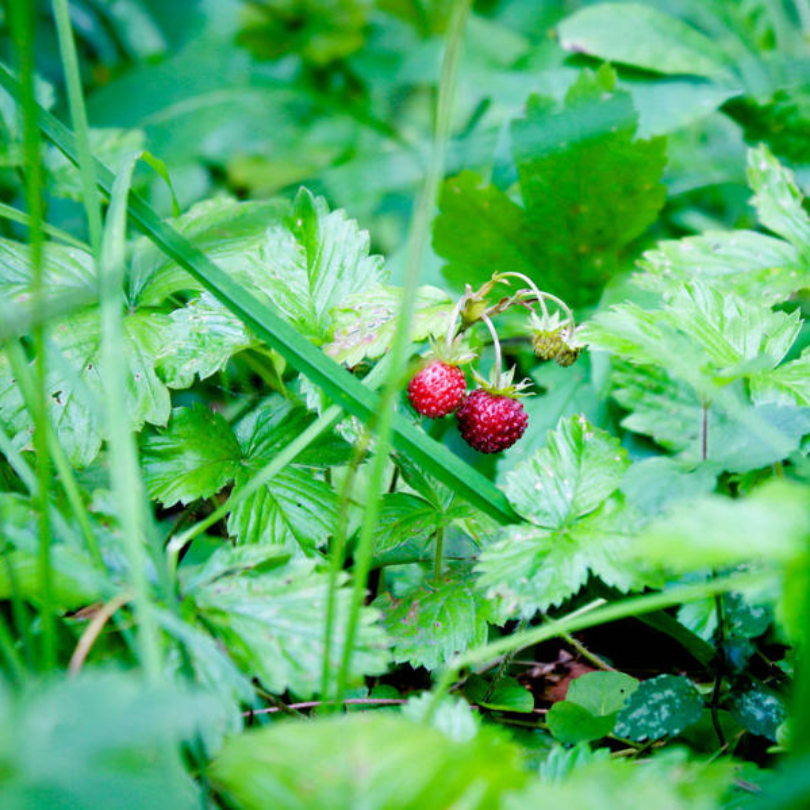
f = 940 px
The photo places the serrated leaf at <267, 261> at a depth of 177 mm.
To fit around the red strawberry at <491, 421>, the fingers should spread 10 mm.
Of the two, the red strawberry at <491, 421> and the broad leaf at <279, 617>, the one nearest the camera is the broad leaf.
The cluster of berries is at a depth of 166 mm.
